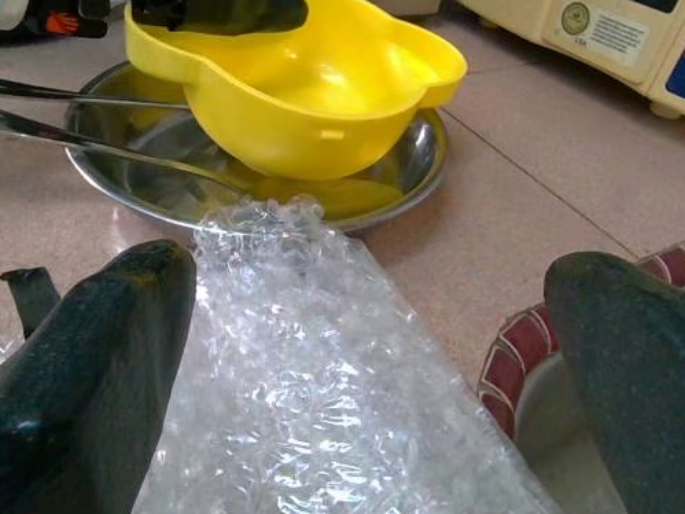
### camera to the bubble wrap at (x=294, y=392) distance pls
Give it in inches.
4.9in.

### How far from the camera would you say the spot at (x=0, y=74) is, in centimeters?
30.5cm.

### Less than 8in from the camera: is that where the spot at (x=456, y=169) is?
No.

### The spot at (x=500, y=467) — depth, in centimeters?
11.4cm.

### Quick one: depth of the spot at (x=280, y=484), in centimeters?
11.2cm.

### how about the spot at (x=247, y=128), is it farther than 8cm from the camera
Yes.

